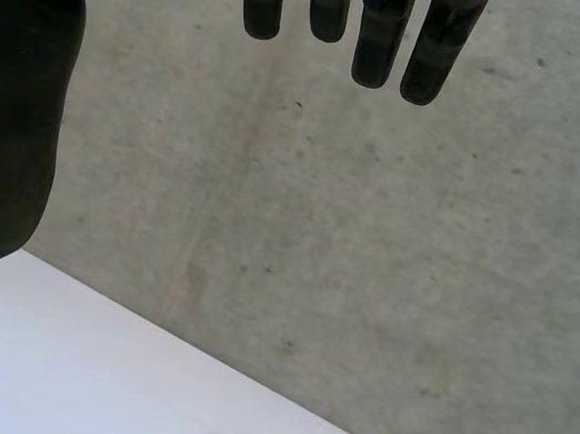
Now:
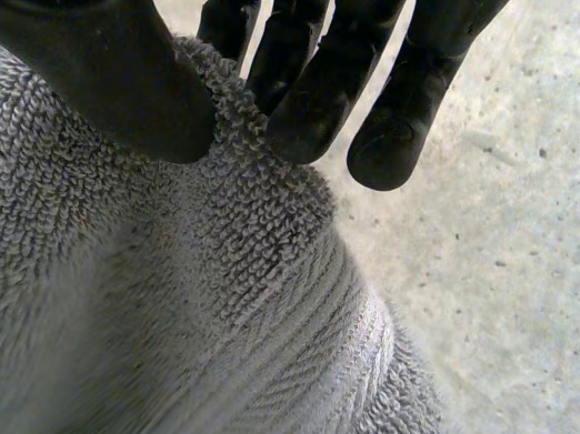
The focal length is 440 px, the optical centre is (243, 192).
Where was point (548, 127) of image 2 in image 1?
[542, 36]
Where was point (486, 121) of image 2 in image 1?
[483, 44]
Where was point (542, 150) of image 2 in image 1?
[540, 60]
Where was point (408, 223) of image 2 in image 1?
[429, 154]
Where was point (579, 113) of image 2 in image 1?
[569, 17]
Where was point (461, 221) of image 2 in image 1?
[476, 141]
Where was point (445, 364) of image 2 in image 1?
[482, 267]
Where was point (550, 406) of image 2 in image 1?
[578, 282]
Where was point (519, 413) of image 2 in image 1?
[552, 292]
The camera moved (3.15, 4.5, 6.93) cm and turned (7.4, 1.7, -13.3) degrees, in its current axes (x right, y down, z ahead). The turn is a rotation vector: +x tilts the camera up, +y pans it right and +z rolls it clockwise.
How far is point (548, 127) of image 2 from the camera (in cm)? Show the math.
In image 1: (542, 36)
Lens distortion: small
With the camera's turn undone = (542, 36) rotated by (-7.4, -1.7, 13.3) degrees = (536, 166)
Parallax in y = 166 - 127 = 39 px
Pixels from centre = 166 - 192 = -26 px
Depth = (focal length * move down - pixels from centre * move ahead) / parallax = (440 * 4.5 - (-26) * 6.93) / 39 = (1980 - (-180.18)) / 39 = 2160.18 / 39 = 55.4 cm
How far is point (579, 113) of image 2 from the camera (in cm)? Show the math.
In image 1: (569, 17)
Lens distortion: small
With the camera's turn undone = (569, 17) rotated by (-7.4, -1.7, 13.3) degrees = (563, 155)
Parallax in y = 155 - 113 = 42 px
Pixels from centre = 155 - 192 = -37 px
Depth = (focal length * move down - pixels from centre * move ahead) / parallax = (440 * 4.5 - (-37) * 6.93) / 42 = (1980 - (-256.41)) / 42 = 2236.41 / 42 = 53.2 cm
